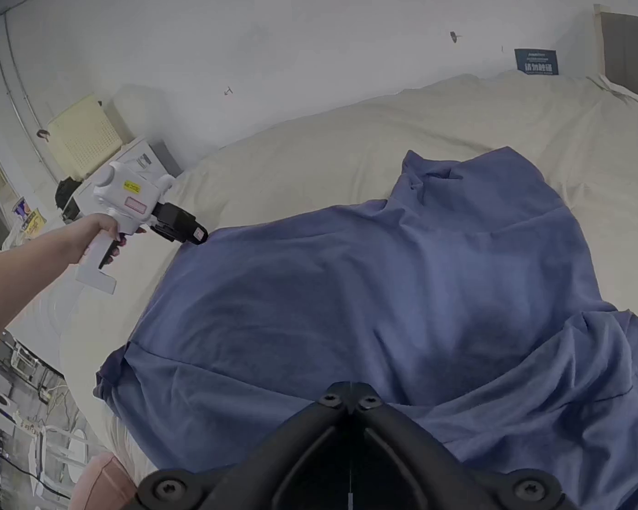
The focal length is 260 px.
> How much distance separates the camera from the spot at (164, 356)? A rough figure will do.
Approx. 29 cm
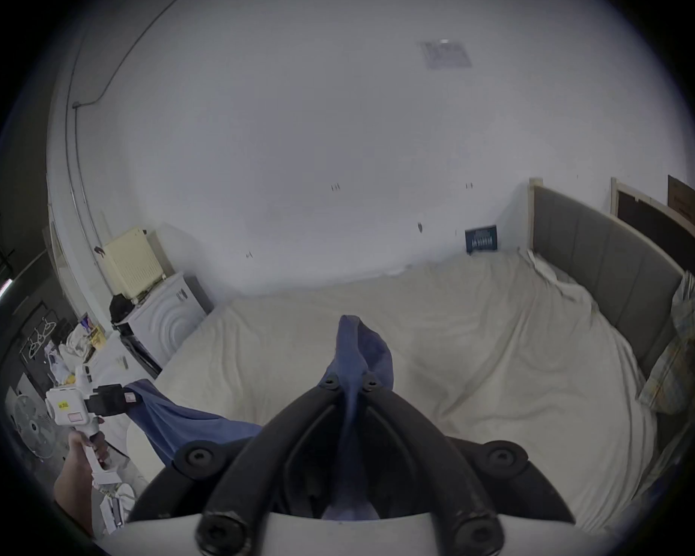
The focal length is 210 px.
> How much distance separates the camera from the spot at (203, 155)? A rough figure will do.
Approx. 91 cm
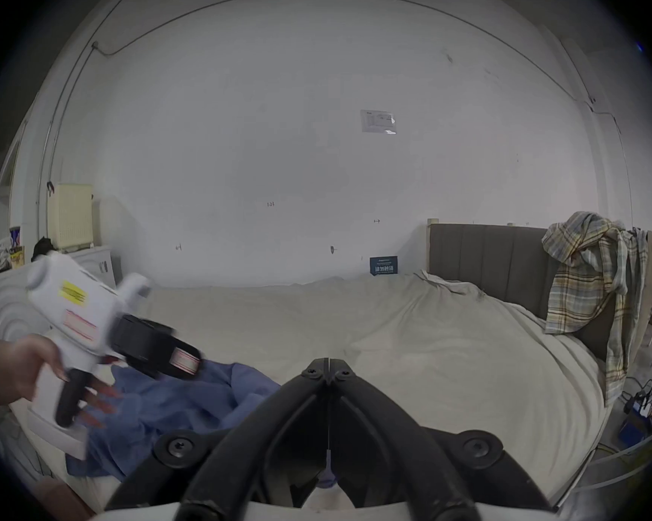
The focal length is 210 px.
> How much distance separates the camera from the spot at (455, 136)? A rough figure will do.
Approx. 117 cm
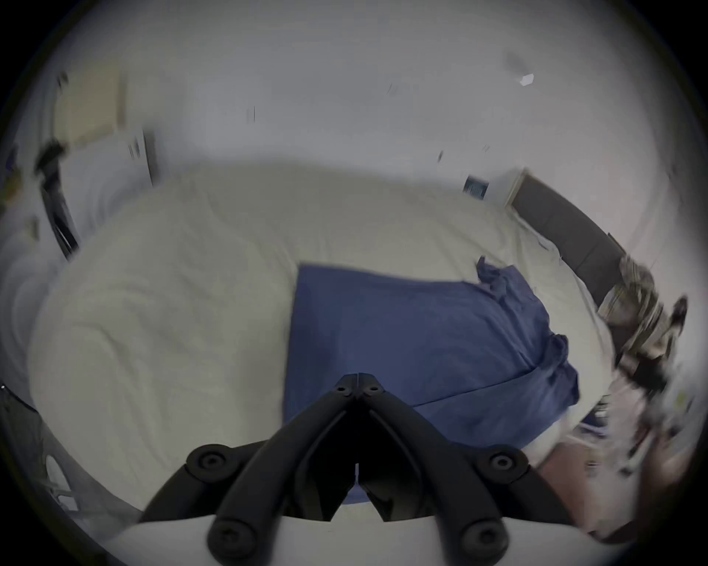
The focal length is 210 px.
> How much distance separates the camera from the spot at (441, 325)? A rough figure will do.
Approx. 34 cm
